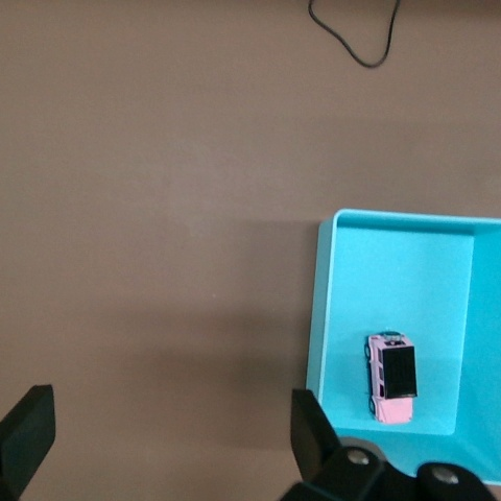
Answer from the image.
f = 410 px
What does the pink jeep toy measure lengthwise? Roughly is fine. 13 centimeters
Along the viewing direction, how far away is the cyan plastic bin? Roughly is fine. 57 centimeters
